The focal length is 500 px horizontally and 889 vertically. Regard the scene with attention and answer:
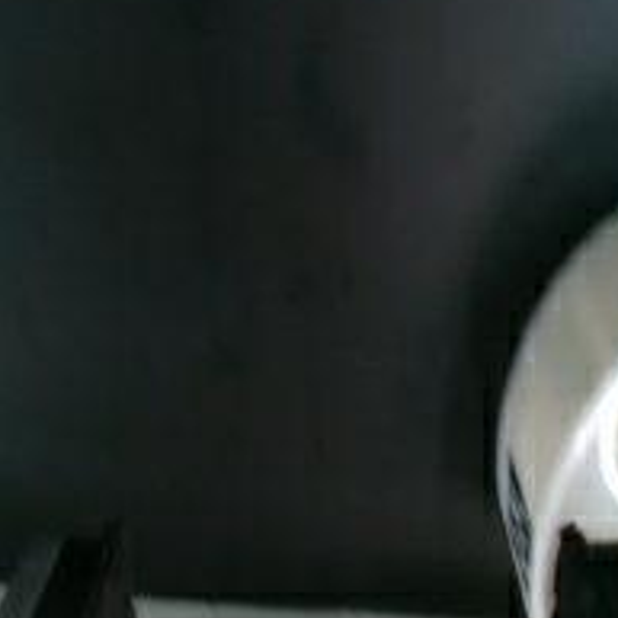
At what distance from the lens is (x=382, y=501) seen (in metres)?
0.178

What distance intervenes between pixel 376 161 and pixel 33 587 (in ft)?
0.332

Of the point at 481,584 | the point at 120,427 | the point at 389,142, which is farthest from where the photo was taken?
the point at 481,584

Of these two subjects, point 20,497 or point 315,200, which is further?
point 20,497

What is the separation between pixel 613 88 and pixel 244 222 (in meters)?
0.103

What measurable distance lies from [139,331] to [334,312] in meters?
0.061

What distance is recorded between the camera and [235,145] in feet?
0.458

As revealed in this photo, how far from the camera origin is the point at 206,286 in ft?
0.501

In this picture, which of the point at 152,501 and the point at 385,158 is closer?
the point at 385,158

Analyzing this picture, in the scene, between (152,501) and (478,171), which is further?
(152,501)

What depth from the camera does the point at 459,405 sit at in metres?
0.166

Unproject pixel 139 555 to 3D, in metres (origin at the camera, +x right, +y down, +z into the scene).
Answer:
(-0.062, 0.050, 0.184)

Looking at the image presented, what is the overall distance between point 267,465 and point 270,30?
8.3 cm

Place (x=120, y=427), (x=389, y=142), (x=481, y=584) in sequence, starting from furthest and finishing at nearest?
(x=481, y=584) > (x=120, y=427) > (x=389, y=142)

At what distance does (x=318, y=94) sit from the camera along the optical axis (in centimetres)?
13.6

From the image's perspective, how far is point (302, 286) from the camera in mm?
153

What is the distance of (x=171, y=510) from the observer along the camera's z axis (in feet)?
0.585

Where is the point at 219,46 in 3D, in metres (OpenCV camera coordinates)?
(-0.023, -0.039, 0.132)

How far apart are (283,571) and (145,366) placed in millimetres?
67

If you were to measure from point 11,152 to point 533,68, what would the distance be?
142mm

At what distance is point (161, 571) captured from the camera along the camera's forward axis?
0.187 metres

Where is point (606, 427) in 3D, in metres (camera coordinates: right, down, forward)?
(0.082, 0.018, 0.140)

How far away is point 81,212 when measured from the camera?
0.476ft
